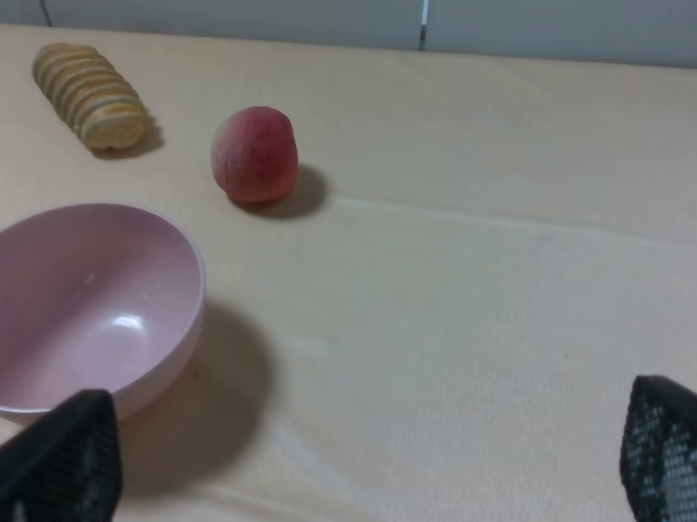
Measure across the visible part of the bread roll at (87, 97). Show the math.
True size: about 6.3 cm
Endpoints: (63, 120), (117, 71)
Apparent size = sqrt((117 - 63)^2 + (120 - 71)^2) = 73 px
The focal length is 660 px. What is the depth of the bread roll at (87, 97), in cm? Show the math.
Distance from the camera = focal length * true size / apparent size = 660 * 6.3 / 73 = 57.0 cm
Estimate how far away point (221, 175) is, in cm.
50.7
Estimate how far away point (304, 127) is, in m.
0.59
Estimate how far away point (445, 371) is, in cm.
43.2
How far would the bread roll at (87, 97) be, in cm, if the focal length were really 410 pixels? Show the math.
Distance from the camera = focal length * true size / apparent size = 410 * 6.3 / 73 = 35.4 cm
